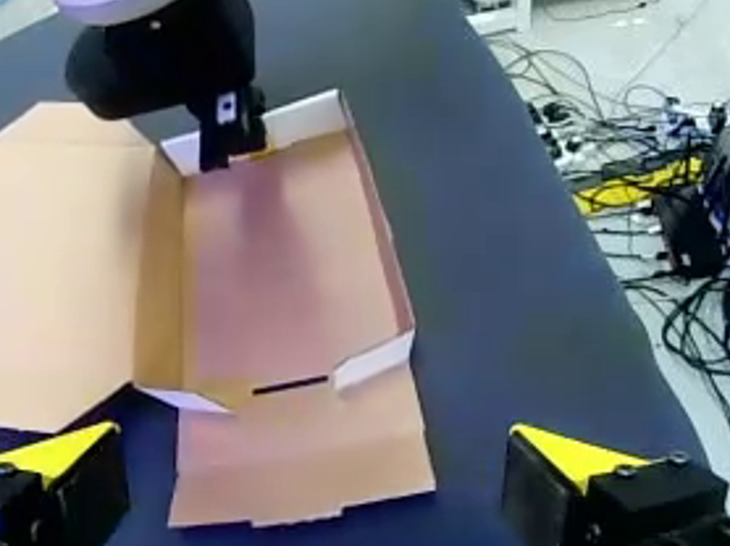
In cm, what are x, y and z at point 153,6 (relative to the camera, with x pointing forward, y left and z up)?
(20.2, 8.8, 11.2)

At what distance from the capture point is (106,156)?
0.341 meters

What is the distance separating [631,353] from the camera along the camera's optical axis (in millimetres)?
286

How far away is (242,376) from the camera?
12.22 inches

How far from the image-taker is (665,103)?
4.621 feet

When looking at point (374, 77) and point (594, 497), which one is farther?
point (374, 77)

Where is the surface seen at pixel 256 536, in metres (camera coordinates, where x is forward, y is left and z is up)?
(0.262, 0.054, -0.138)

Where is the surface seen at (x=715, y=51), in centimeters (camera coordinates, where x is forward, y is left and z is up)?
(152.1, -122.8, 72.9)

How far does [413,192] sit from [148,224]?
6.88 inches

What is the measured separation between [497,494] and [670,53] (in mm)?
1787

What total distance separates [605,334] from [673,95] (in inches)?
58.82

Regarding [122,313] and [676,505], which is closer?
[676,505]

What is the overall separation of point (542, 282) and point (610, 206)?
96.4cm

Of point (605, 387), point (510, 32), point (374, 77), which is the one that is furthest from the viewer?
point (510, 32)

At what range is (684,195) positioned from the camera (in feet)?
3.579

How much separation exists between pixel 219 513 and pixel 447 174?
0.258 meters

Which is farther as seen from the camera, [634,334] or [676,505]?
[634,334]

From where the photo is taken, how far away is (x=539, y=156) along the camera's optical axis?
14.57 inches

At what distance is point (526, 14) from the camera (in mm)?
1624

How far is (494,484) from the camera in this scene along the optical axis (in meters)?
0.261

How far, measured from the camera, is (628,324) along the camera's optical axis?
29.6cm

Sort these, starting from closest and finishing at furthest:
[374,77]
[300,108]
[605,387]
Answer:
[605,387]
[300,108]
[374,77]

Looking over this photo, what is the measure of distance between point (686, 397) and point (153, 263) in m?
0.940
